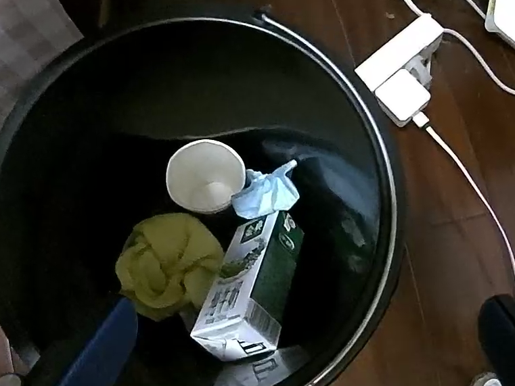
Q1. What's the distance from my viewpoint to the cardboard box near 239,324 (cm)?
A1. 26.6 centimetres

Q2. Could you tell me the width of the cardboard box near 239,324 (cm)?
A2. 5.6 centimetres

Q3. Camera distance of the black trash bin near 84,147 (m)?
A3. 0.273 metres

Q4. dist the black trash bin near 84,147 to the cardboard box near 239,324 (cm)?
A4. 16.9 centimetres

